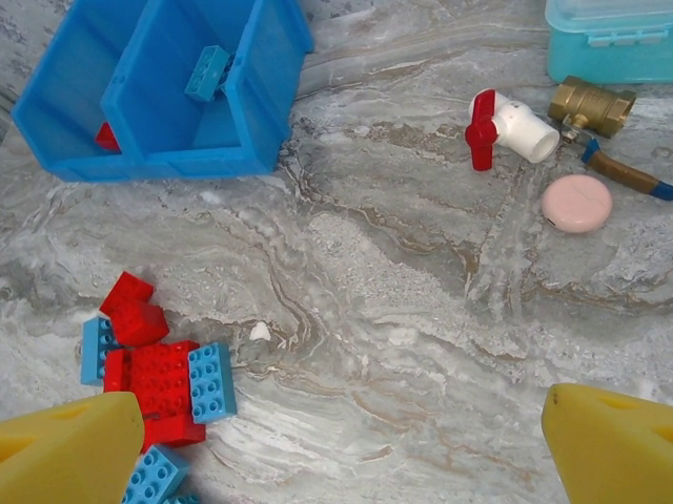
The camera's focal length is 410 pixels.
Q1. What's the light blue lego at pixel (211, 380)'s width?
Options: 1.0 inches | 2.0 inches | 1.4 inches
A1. 1.4 inches

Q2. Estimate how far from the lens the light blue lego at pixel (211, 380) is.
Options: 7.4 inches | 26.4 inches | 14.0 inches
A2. 14.0 inches

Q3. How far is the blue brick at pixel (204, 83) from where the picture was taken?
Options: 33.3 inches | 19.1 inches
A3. 19.1 inches

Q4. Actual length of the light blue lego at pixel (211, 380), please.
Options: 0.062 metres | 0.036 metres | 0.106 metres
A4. 0.062 metres

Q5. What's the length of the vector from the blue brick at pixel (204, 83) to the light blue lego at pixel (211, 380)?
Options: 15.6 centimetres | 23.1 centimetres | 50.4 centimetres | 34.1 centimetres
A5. 34.1 centimetres

